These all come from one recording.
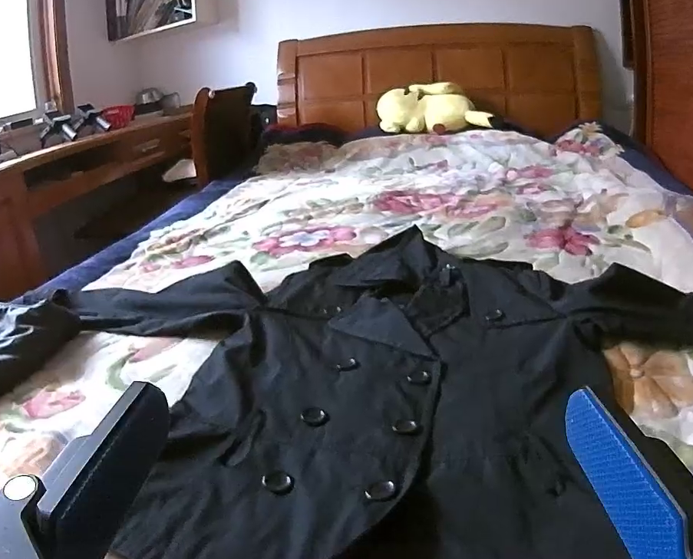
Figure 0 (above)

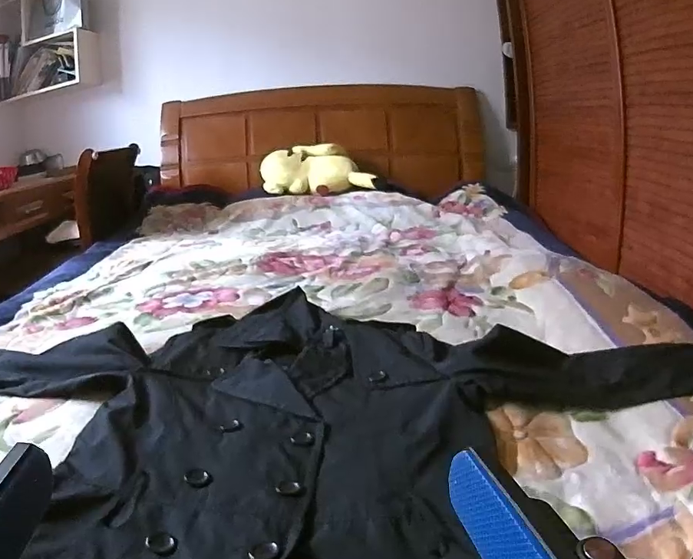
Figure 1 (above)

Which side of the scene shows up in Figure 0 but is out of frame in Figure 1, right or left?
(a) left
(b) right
a

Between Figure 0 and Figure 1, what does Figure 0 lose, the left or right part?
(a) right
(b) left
a

